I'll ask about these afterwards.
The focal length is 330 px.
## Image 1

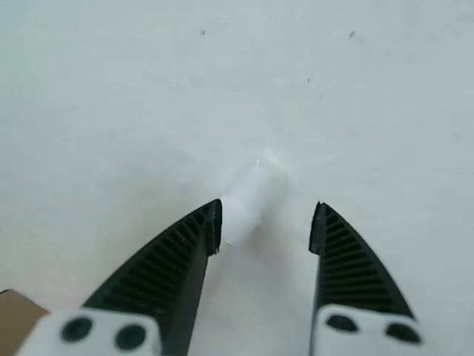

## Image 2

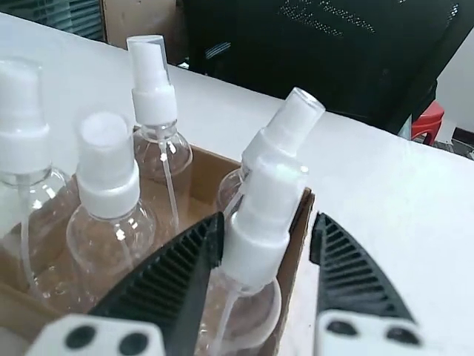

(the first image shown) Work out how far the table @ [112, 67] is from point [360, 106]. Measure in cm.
14.4 cm
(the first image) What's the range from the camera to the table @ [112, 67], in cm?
19.8 cm
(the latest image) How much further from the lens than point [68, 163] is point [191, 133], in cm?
8.2 cm
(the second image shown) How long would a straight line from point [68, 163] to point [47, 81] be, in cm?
17.1 cm
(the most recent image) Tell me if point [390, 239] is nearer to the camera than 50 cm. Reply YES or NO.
YES
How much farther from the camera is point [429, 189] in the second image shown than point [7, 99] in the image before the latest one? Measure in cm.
18.7 cm
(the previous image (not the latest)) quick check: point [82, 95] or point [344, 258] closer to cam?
point [344, 258]
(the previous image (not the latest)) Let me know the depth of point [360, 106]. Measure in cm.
17.8 cm
